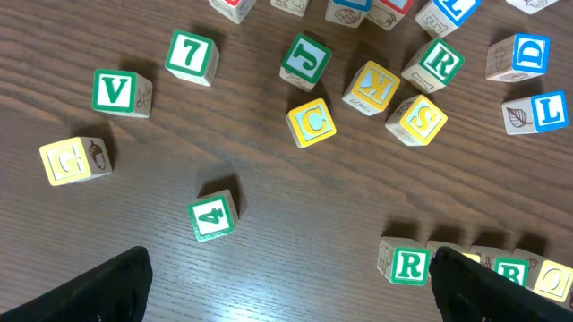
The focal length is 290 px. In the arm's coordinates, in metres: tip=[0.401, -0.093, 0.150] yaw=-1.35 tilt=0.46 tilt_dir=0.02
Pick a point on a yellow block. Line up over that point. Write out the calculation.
Yellow block: pixel (64, 159)
Going straight down, the gripper lands at: (269, 199)
Offset right in the picture ≈ -0.151 m
Offset up in the picture ≈ 0.034 m
Picture right, in the arm's axes = (cos(yaw), sin(yaw)) = (cos(-1.35), sin(-1.35)) = (0.219, -0.976)
Picture up, in the arm's axes = (-sin(yaw), cos(yaw)) = (0.976, 0.219)
Move = offset right × picture right + offset up × picture up = -0.151 × (0.219, -0.976) + 0.034 × (0.976, 0.219) = (0.000, 0.155) m
Goal = tip + move = (0.401, -0.093) + (0.000, 0.155) = (0.401, 0.062) m
Distance to move = √(0.000² + 0.155²) = 0.155 m
Lined up before moving (within 0.02 m)? 0.155 ≥ 0.02, so no
